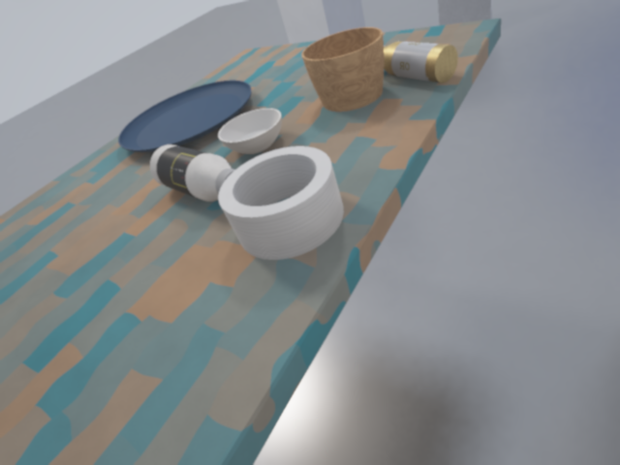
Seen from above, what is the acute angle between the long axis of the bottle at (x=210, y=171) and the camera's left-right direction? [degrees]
39°
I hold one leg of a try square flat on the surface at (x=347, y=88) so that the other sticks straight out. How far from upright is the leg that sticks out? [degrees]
80°
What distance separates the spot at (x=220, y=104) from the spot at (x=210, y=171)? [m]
0.302 m
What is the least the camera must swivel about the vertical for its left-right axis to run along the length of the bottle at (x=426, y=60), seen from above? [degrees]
53°
